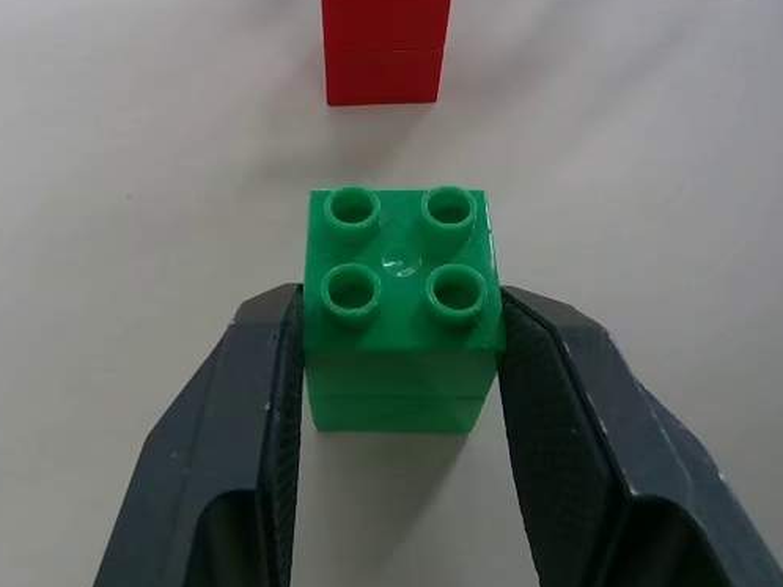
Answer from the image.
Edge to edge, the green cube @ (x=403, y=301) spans 3 centimeters.
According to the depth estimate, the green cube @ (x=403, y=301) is 9 centimeters from the camera.
